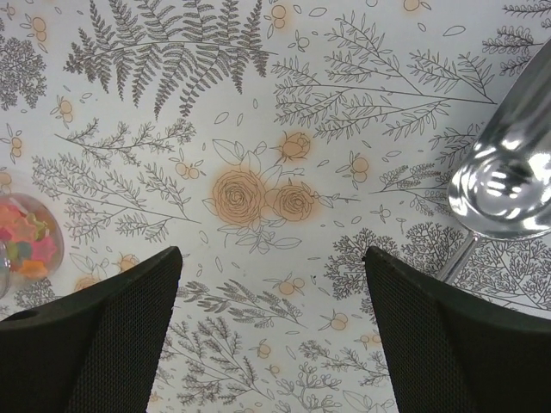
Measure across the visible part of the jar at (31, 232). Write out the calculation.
Physical size ≈ 7.2 cm
Endpoints: (31, 197), (31, 282)
Size in pixels = 282 − 197 = 85 px
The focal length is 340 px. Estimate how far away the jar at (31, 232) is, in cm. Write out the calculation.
Distance = focal length × physical size / size in pixels = 340 × 7.2 / 85 = 28.8 cm
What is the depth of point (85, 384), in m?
0.076
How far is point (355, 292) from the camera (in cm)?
24.6
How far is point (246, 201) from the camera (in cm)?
24.7
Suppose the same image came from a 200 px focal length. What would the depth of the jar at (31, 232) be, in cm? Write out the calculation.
Distance = focal length × physical size / size in pixels = 200 × 7.2 / 85 = 16.9 cm
